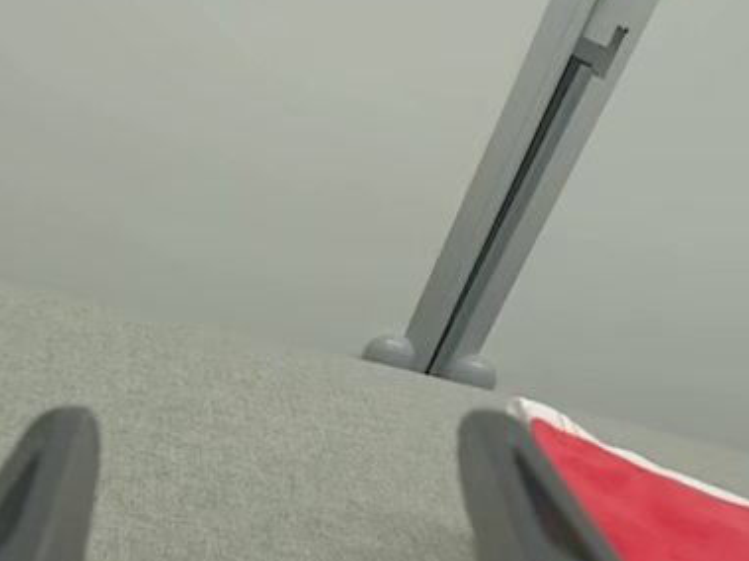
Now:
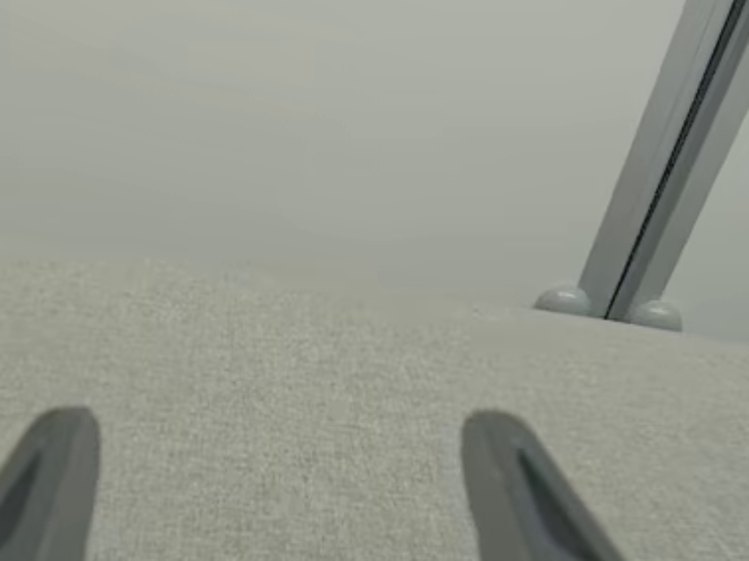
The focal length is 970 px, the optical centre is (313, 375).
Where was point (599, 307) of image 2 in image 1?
[421, 357]
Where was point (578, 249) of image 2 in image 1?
[404, 304]
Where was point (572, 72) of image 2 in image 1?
[409, 139]
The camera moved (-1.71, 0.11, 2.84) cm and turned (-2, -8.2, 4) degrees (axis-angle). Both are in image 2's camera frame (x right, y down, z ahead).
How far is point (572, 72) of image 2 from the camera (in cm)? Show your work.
Match in image 1: (409, 139)
Lens distortion: small
Without the rotation = (409, 139) rotated by (2, 8.2, -4) degrees = (535, 85)
Disparity in x = 535 - 572 = -37 px
Pixels from centre = 535 - 313 = 222 px
Depth = (focal length * move right - pixels from centre * move ahead) / disparity = (970 * (-1.71) - 222 * 2.84) / (-37) = (-1658.7 - 630.48) / (-37) = -2289.18 / (-37) = 61.9 cm
